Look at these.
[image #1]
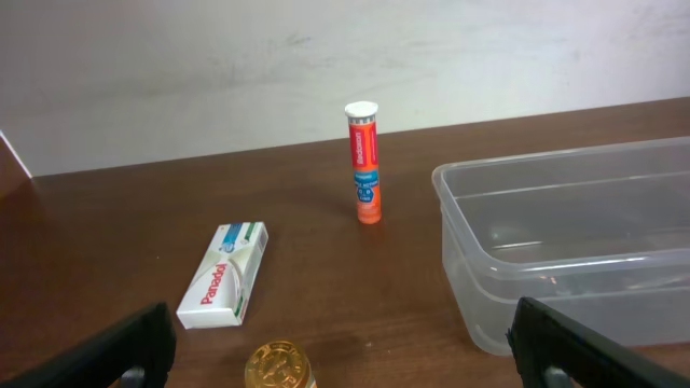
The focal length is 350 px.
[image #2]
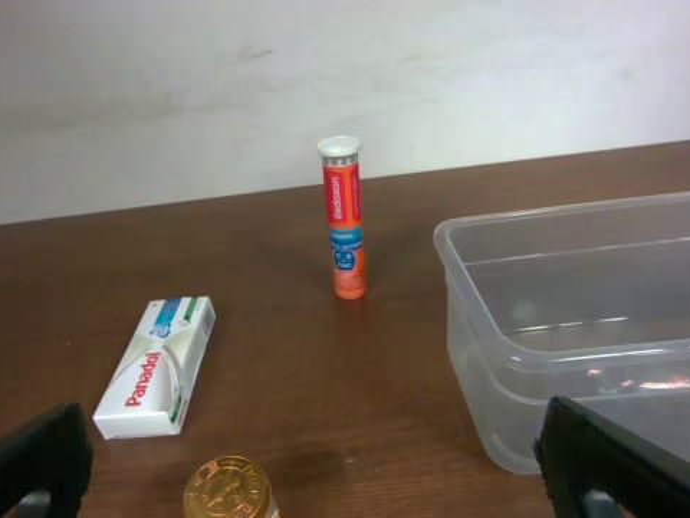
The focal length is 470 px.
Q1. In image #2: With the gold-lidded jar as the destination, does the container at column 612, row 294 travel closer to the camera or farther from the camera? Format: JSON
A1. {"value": "closer"}

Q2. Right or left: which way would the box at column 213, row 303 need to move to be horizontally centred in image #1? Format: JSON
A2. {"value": "right"}

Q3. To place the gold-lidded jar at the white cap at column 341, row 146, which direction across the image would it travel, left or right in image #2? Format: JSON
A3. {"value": "right"}

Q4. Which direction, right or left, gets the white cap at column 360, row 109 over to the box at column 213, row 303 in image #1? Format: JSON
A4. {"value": "left"}

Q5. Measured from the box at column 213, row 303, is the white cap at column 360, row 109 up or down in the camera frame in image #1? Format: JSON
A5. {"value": "up"}

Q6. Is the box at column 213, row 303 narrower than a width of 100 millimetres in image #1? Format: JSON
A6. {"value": true}

